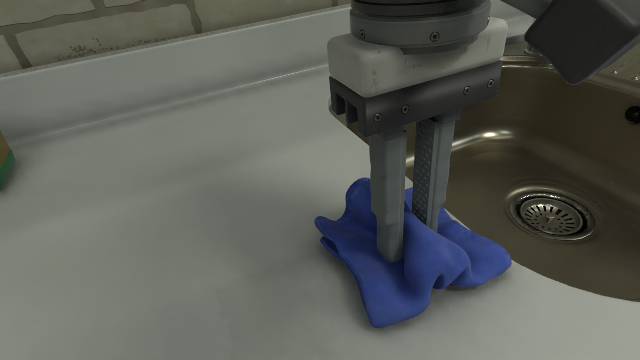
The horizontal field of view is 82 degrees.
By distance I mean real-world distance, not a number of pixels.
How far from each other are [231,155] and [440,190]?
26.3 cm

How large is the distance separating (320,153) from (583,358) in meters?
0.281

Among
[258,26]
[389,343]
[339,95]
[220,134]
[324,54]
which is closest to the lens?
[339,95]

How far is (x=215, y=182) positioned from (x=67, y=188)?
168 millimetres

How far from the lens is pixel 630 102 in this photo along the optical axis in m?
0.504

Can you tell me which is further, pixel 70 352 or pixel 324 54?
pixel 324 54

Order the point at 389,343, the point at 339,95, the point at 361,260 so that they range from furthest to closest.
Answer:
the point at 361,260, the point at 389,343, the point at 339,95

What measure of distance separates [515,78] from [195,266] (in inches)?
23.62

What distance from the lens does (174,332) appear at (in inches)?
9.55

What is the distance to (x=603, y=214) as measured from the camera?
0.504 meters

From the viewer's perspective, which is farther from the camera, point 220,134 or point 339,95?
point 220,134

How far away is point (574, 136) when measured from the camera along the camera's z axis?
0.586 meters

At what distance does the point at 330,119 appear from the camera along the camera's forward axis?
1.560 feet

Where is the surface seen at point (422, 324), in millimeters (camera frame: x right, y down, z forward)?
(63, 89, 229)

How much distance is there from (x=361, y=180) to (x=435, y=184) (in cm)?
6.7

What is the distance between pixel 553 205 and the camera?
54.6 centimetres

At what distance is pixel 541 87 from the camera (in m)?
0.614

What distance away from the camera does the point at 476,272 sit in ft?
0.793

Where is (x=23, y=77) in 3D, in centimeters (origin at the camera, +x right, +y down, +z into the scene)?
(-38.2, -13.2, 47.9)

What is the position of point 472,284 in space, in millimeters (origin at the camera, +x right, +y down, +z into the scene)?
(98, 67, 239)

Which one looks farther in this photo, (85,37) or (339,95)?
(85,37)

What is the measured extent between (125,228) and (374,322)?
24.1 cm

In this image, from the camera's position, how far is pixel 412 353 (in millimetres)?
215
